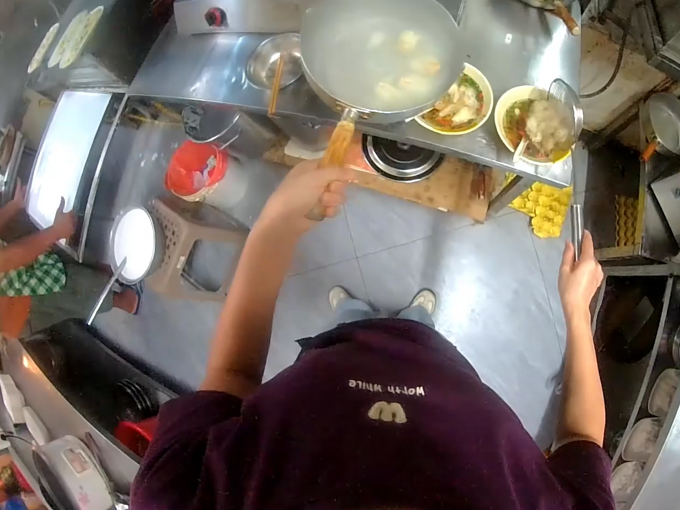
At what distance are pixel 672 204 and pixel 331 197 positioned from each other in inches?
40.68

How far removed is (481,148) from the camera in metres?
0.625

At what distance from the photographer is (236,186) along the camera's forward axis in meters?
1.479

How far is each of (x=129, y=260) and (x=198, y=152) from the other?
0.637m

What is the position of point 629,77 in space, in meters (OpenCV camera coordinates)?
(0.944, -0.610, 0.689)

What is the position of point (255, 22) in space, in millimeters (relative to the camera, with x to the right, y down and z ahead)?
(-259, -592, 705)

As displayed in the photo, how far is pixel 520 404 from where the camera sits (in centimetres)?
122.9

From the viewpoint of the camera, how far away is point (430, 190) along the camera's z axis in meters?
1.125

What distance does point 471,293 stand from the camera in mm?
1336

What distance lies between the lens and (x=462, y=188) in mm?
1115

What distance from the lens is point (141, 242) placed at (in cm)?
103.3

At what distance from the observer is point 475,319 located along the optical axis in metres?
1.317

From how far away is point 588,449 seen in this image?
23.7cm

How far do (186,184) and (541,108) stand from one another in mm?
1395

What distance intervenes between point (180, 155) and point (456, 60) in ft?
4.226

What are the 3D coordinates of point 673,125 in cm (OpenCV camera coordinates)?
(114.1, -45.9, 65.9)
